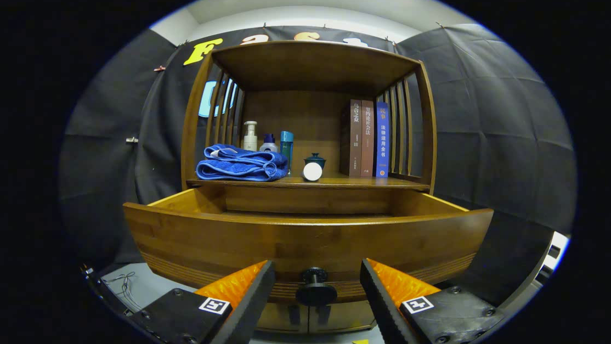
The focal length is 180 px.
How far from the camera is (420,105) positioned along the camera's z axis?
2.742 ft

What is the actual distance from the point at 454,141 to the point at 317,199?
0.777 metres

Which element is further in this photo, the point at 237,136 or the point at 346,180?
the point at 237,136

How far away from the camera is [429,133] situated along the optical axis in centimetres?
32.9

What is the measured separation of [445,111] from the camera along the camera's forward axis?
0.695 meters

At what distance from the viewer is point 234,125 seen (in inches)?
24.26

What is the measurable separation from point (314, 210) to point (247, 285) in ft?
1.235

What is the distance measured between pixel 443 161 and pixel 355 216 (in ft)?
2.207

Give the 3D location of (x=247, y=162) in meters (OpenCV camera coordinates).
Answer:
(-0.113, -0.023, 0.334)

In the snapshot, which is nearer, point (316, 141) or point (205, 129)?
point (316, 141)

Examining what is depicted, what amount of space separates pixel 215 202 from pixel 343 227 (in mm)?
364

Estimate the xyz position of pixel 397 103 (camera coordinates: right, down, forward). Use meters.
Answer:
(0.276, -0.250, 0.465)

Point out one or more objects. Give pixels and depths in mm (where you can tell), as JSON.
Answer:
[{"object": "folded blue towel", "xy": [241, 164], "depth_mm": 335}, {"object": "desk", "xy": [348, 183], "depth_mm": 336}, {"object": "drawer", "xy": [309, 242], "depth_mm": 155}, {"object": "dark lidded cup", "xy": [315, 159]}, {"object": "dark round knob", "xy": [315, 287], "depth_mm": 122}]

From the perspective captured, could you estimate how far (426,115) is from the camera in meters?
0.333

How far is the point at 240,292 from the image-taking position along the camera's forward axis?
0.083 meters

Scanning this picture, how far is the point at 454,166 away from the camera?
656mm

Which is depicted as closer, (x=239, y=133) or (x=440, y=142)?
(x=239, y=133)

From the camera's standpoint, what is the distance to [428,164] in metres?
0.333
